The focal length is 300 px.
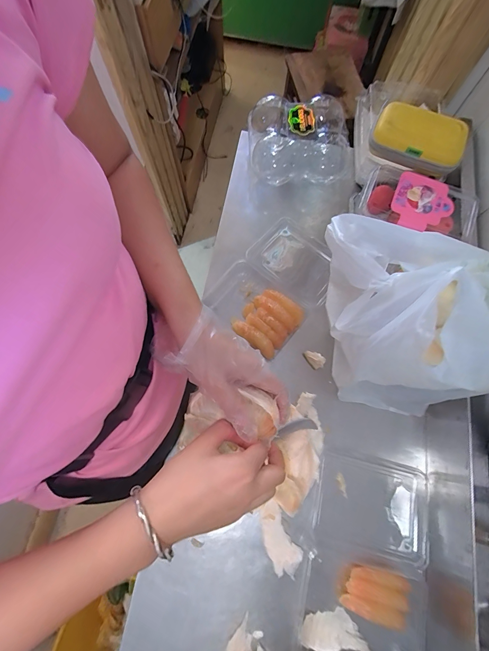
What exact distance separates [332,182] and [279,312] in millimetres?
299

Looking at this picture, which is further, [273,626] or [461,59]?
[461,59]

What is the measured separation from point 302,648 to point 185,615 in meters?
0.164

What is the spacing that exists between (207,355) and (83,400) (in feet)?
0.367

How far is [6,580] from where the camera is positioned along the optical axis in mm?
223

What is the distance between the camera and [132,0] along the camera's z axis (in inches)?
27.05

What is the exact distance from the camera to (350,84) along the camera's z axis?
113.6cm

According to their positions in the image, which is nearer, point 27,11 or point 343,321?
point 27,11

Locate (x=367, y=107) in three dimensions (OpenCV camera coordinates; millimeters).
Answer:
(257, -459, 608)

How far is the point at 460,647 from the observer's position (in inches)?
16.61

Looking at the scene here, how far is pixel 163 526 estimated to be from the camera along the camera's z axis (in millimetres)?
245

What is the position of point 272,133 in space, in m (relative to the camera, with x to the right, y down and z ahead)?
(0.053, -0.369, 0.556)

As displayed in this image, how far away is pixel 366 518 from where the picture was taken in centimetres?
46.0

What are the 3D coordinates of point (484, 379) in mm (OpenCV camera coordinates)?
(230, 51, 286)

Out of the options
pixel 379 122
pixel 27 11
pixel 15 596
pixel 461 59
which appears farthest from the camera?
pixel 461 59

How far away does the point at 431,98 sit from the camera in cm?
57.8

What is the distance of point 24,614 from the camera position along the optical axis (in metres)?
0.212

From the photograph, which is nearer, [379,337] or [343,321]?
[379,337]

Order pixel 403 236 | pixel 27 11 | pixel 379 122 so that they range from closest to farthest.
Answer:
pixel 27 11, pixel 403 236, pixel 379 122

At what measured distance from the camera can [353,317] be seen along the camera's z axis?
316 millimetres

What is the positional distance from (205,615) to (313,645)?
0.150 meters

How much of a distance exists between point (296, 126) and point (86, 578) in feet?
2.239

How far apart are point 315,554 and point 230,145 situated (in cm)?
169.8
